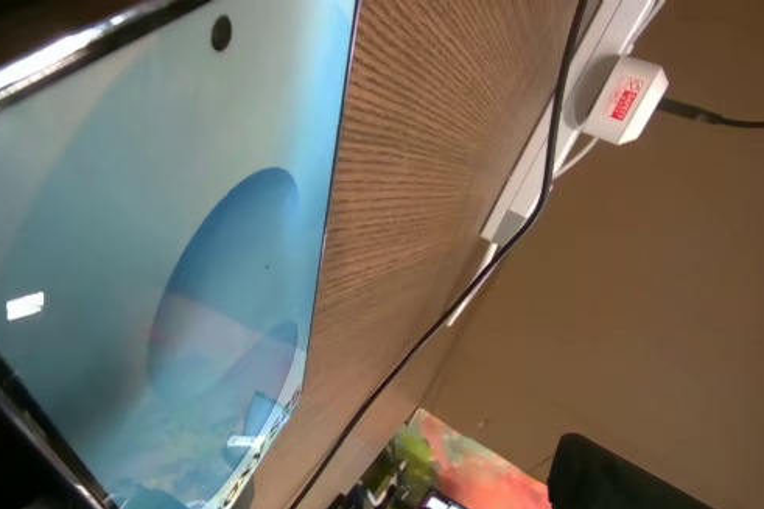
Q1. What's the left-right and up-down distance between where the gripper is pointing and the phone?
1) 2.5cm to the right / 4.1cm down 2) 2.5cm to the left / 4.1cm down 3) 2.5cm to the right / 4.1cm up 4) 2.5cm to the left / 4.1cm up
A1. 4)

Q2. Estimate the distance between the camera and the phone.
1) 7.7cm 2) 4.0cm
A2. 1)

